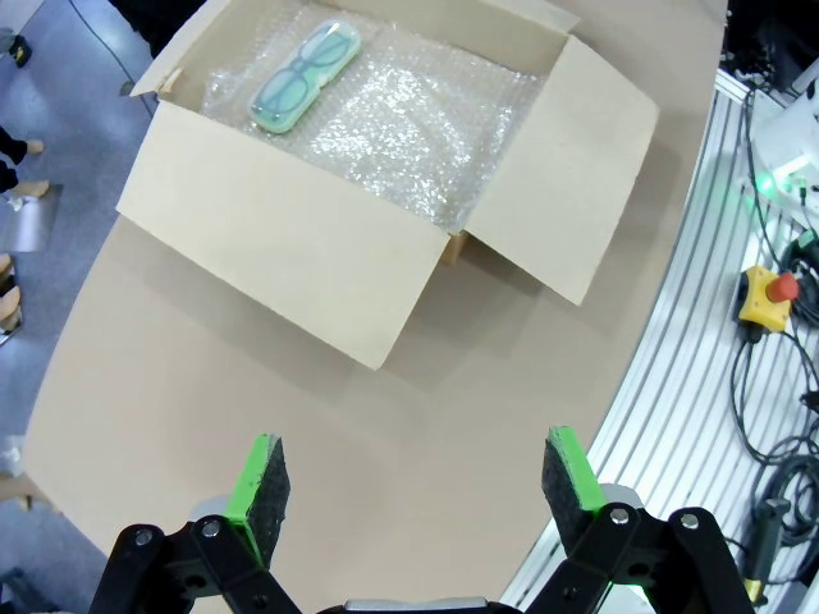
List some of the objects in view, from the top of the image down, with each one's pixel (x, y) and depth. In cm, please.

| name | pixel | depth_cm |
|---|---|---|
| clear bubble wrap | [420, 123] | 48.0 |
| open cardboard box | [348, 266] | 37.8 |

